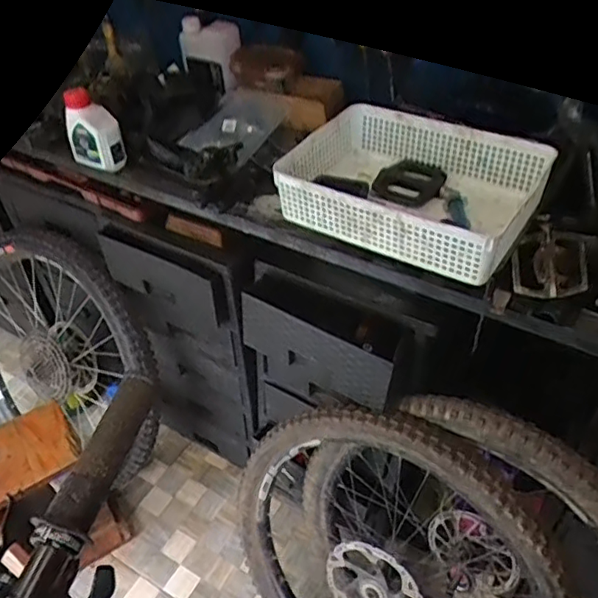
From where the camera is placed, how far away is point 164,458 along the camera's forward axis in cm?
164.0

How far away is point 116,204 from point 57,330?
0.507m

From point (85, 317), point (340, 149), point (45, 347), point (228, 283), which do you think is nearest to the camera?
point (340, 149)

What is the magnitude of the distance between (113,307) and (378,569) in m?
0.764

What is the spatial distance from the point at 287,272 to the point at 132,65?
0.716 metres

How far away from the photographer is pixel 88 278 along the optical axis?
1.273m

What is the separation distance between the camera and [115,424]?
0.423 m

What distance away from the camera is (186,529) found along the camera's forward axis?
1475mm

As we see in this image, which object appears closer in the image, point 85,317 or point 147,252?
point 147,252

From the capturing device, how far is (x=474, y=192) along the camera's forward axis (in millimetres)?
952

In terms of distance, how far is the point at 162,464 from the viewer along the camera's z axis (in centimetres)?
162.2

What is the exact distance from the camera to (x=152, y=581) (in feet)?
4.549

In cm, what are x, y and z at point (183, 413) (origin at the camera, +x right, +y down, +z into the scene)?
(-31.6, 31.4, 157.9)

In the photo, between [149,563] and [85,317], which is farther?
[85,317]

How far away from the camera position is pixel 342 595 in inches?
42.89

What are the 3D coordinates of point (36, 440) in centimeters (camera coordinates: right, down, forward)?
(-55.9, 30.2, 122.9)

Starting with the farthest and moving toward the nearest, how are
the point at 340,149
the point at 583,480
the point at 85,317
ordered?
the point at 85,317 > the point at 340,149 > the point at 583,480

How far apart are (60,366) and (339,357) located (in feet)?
2.665

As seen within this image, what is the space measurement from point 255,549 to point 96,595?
91.1cm

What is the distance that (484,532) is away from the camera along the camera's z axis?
1.059 meters

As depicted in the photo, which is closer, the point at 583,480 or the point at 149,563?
the point at 583,480

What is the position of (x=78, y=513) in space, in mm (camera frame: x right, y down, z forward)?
(-147, 143, 385)

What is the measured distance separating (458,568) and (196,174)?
0.847 meters
